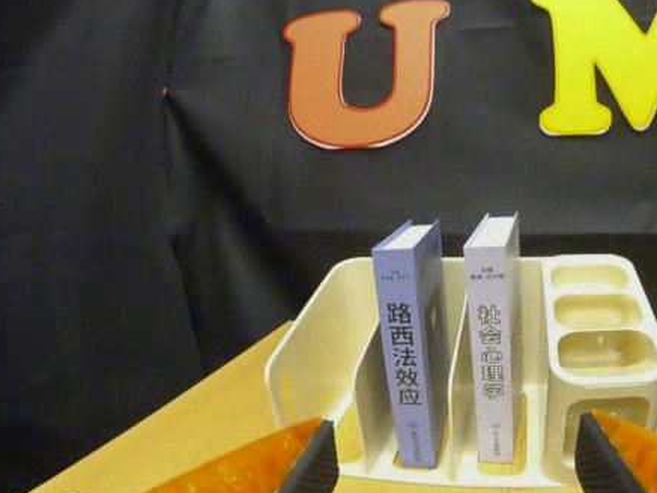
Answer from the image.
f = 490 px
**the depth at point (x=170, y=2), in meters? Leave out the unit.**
0.853

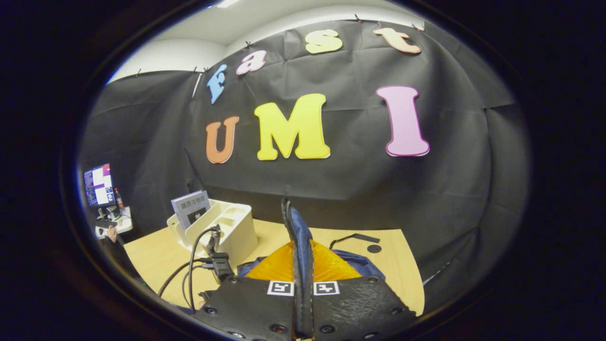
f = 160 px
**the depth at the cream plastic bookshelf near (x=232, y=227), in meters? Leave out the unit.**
0.418

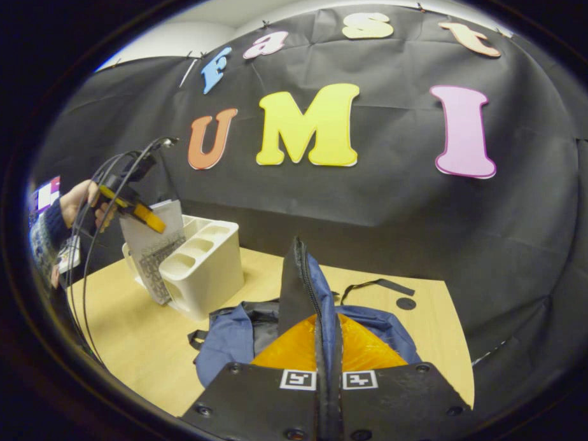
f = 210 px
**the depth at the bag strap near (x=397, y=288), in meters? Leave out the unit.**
0.505

